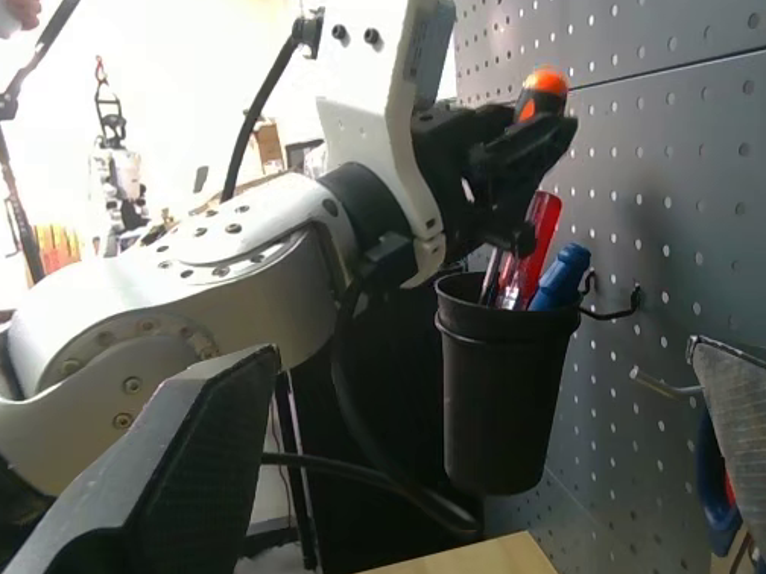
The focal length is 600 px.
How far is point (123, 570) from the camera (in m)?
0.06
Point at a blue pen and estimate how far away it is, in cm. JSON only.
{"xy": [560, 272], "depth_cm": 31.5}
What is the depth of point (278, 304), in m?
0.19
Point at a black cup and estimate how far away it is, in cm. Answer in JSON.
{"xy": [502, 387], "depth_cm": 31.4}
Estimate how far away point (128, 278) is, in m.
0.18
